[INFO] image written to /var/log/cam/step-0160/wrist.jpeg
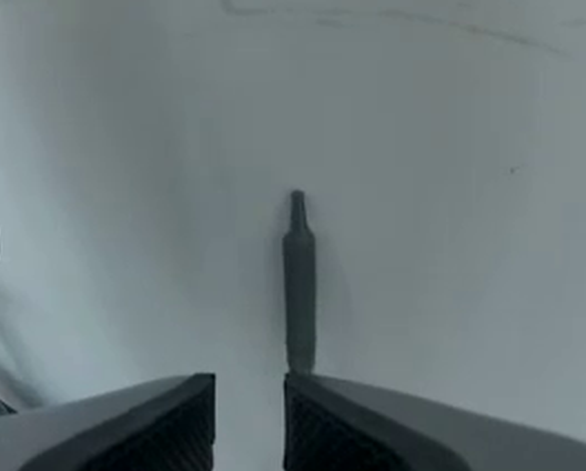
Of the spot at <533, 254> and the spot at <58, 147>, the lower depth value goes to the spot at <533, 254>.
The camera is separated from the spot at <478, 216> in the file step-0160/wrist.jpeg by 0.191 m.
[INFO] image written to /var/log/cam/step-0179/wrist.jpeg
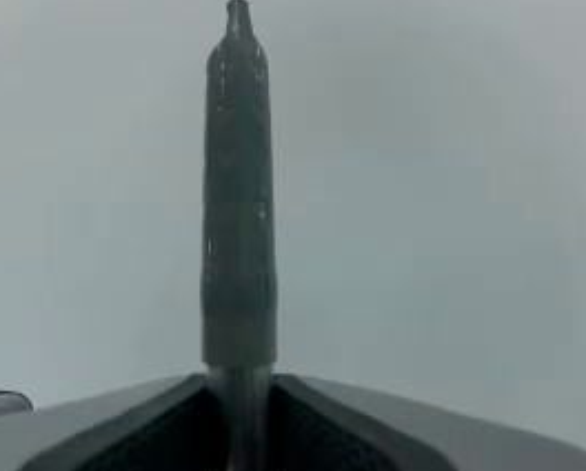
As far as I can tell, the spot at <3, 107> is 0.518 m from the camera.
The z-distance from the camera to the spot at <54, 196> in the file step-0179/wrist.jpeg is 0.426 m.
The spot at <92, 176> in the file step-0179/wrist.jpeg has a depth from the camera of 0.413 m.
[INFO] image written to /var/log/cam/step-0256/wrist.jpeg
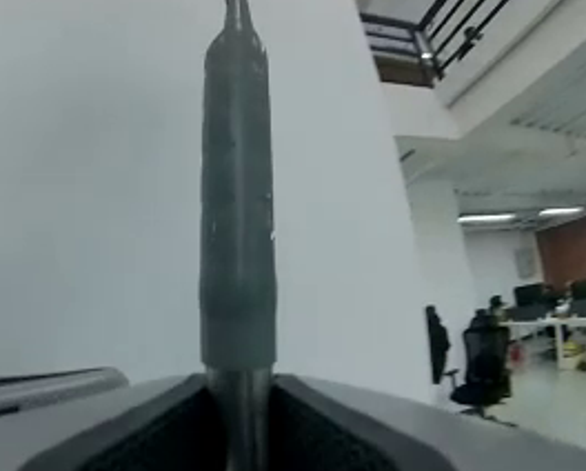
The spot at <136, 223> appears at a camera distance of 0.364 m.
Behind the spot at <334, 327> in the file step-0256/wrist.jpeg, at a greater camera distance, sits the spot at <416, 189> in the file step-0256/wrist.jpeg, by 3.612 m.
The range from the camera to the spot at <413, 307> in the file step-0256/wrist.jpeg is 0.451 m.
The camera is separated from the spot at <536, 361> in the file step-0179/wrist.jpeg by 0.268 m.
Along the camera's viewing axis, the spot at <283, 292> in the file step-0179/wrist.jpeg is 0.328 m out.
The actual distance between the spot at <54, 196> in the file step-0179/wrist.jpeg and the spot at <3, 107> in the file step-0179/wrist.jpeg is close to 0.341 m.
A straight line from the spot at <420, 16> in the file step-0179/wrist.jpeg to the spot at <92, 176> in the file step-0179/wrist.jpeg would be 0.481 m long.
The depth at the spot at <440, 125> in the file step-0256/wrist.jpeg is 2.585 m.
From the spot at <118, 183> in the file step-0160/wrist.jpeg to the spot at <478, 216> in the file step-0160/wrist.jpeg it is 0.255 m.
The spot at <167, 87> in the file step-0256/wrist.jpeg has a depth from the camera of 0.410 m.
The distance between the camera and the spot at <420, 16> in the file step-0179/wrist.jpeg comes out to 0.345 m.
